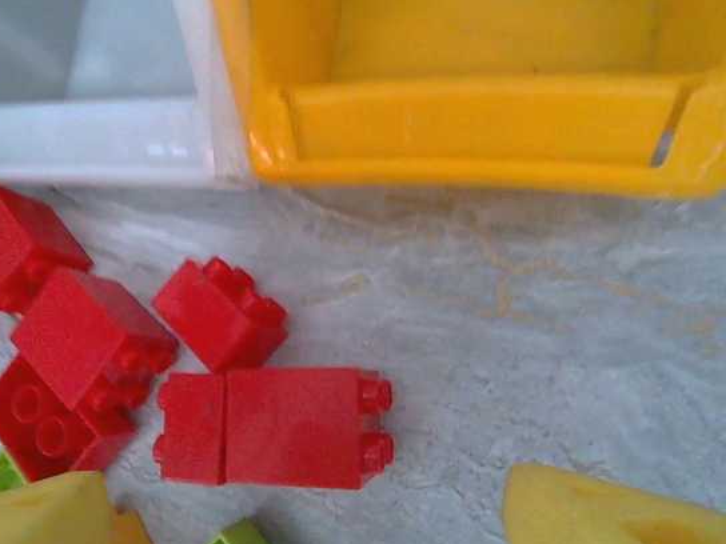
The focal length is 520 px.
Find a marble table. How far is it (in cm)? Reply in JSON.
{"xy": [566, 336], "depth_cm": 15.1}
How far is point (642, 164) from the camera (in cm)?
12.1
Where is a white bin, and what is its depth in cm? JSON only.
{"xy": [86, 136], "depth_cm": 16.9}
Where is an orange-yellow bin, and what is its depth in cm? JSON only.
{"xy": [473, 123], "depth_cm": 12.9}
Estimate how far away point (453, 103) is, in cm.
12.8
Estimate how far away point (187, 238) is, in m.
0.198
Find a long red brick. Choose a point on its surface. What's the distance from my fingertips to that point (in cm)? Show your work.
Where the fingertips would meet: at (306, 493), depth ~ 9.3 cm
Long red brick: at (272, 430), depth ~ 14.3 cm
Forward = object depth - fingertip depth = 14.3 - 9.3 = 5.0 cm
Right of the fingertips ~ -0.9 cm
Down from the fingertips ~ 0.1 cm
Straight-line distance = sqrt(forward**2 + right**2 + down**2) = sqrt(5.0**2 + (-0.9)**2 + 0.1**2) = 5.1 cm
